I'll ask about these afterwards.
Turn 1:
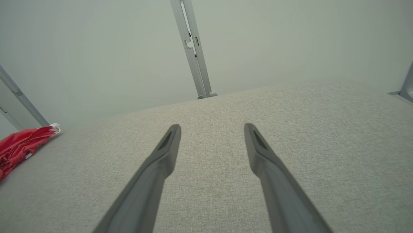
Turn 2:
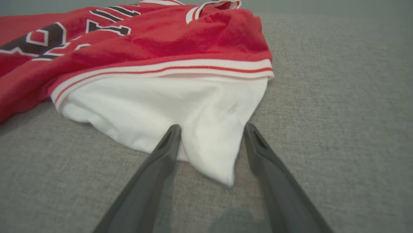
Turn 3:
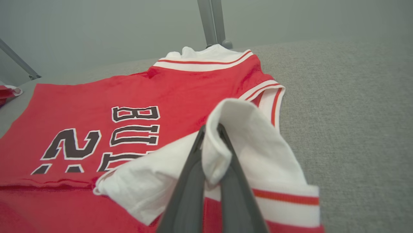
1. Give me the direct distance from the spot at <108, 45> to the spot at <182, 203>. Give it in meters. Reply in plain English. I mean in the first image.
The real-world distance between the spot at <108, 45> and the spot at <182, 203> is approximately 0.777 m.
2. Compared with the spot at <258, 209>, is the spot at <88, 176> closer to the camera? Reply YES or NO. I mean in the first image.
NO
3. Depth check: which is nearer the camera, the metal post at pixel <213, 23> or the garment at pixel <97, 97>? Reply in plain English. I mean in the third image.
Of the metal post at pixel <213, 23> and the garment at pixel <97, 97>, the lower depth value goes to the garment.
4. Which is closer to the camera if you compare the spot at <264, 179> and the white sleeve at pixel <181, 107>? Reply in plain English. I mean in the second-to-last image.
Checking the spot at <264, 179> against the white sleeve at pixel <181, 107>, the one with less depth is the spot at <264, 179>.
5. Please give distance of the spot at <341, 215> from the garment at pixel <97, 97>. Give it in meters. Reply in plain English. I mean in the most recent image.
Between the spot at <341, 215> and the garment at pixel <97, 97>, the distance is 0.311 m.
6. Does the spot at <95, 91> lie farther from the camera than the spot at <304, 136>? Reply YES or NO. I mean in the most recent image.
YES
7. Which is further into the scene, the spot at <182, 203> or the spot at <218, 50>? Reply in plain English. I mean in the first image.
Comparing how far the spot at <182, 203> and the spot at <218, 50> are from the camera, the farther is the spot at <218, 50>.
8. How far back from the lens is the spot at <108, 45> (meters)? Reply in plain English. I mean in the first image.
The spot at <108, 45> has a depth from the camera of 0.708 m.
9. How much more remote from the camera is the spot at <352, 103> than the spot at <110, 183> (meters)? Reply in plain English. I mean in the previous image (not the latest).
The depth gap between the spot at <110, 183> and the farther spot at <352, 103> is 0.022 m.
